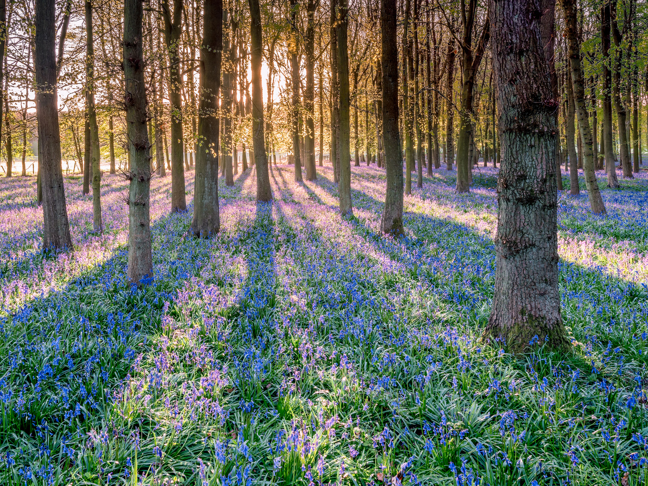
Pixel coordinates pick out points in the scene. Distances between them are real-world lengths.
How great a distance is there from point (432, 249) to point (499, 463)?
660 cm

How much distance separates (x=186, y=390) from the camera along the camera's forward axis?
3.45 meters

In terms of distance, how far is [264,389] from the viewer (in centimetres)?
389

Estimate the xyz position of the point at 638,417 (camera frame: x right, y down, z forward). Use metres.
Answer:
(2.43, 1.39, 3.88)

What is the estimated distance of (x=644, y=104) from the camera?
37.5 meters

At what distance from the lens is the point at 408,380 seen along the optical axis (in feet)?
13.7

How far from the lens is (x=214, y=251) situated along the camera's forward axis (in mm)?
8675

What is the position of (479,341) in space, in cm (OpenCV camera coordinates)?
(165, 110, 502)

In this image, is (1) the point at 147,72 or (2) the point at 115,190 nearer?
(1) the point at 147,72

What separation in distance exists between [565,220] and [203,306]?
1278 centimetres

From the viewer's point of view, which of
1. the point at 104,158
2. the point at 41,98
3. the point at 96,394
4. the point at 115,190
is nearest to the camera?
the point at 96,394

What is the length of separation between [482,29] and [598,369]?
1477 centimetres

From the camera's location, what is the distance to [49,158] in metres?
7.79

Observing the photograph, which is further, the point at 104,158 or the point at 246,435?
the point at 104,158

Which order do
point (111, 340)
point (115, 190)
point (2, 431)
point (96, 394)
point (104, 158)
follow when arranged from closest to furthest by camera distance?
point (2, 431) → point (96, 394) → point (111, 340) → point (115, 190) → point (104, 158)

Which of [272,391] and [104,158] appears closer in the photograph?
[272,391]

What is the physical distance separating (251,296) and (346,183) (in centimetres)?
885

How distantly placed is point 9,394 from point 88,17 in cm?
1123

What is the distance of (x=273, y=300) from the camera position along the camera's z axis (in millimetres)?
5994

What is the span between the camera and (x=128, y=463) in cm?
260

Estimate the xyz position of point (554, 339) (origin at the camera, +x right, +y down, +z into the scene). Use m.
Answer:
(2.35, 1.02, 4.94)

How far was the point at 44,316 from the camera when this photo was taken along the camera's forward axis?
14.9ft

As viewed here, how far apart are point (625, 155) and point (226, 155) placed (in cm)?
2814
